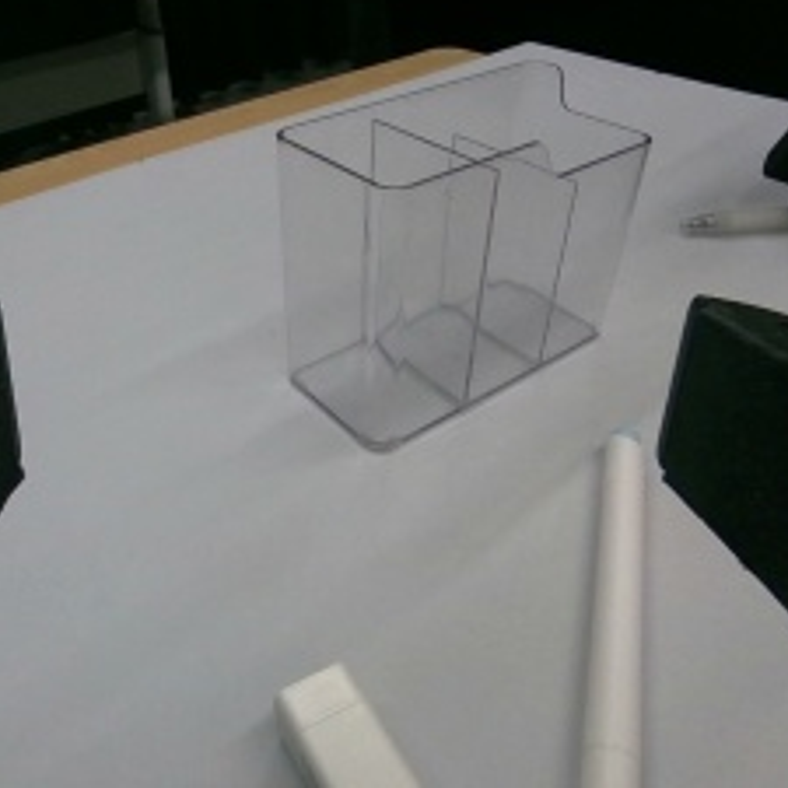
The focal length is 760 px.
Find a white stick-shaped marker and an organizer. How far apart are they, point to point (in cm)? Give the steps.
White stick-shaped marker: pixel (614, 653), depth ≈ 19.7 cm
Organizer: pixel (460, 183), depth ≈ 22.4 cm
Difference across the image ≈ 13.3 cm
Depth difference = 22.4 - 19.7 = 2.7 cm
Distance = √(difference across the image² + depth difference²) = √(13.3² + 2.7²) = 13.6 cm
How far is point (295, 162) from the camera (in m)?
0.24
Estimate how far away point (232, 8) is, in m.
2.60
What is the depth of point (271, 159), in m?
0.50
